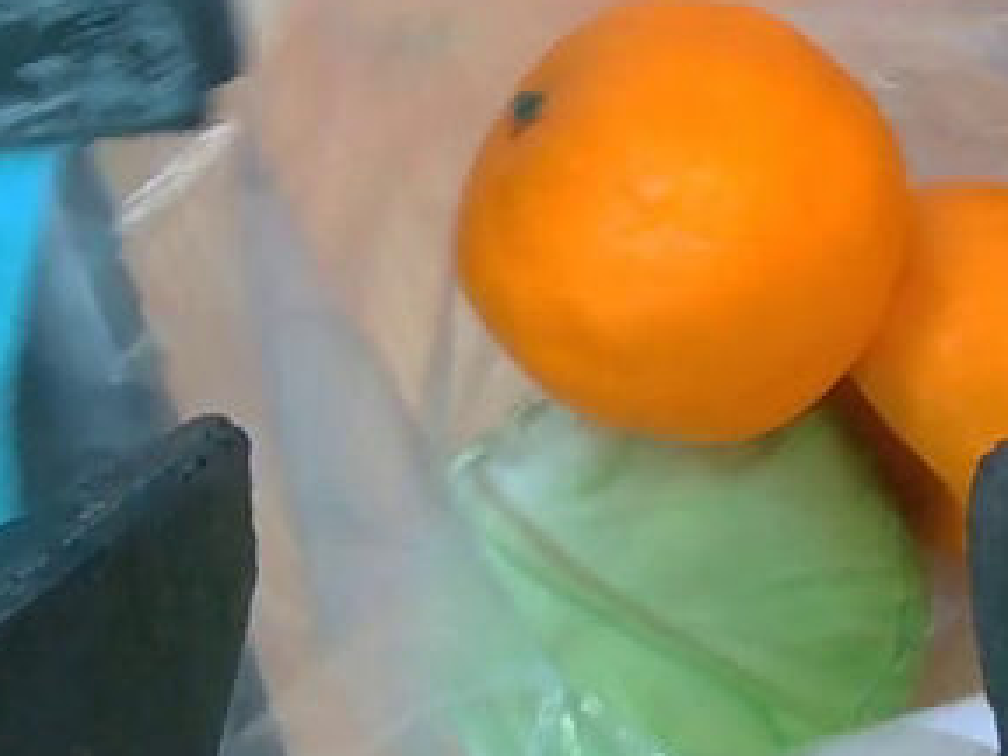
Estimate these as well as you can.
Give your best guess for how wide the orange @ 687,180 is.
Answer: 2.7in
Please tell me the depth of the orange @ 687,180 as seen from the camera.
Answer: 9.0in
